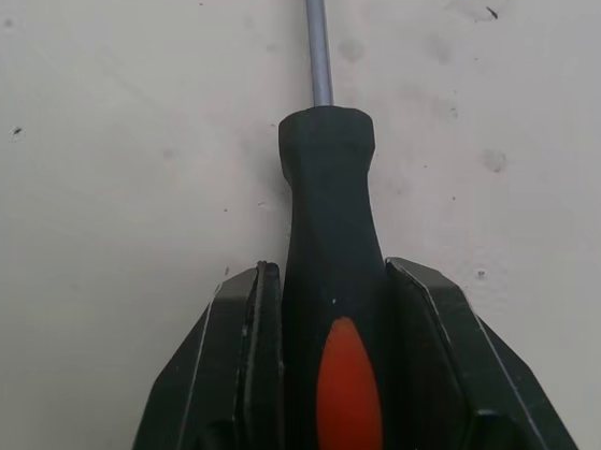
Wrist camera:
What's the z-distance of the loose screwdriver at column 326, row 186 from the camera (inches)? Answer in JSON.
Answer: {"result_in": 3.6}
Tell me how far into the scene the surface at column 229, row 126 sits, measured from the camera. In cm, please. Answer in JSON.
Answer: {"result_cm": 11.2}
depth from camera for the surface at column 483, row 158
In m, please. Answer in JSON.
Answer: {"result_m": 0.115}
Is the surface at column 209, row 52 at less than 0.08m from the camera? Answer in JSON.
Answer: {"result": false}
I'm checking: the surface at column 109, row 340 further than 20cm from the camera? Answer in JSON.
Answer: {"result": false}
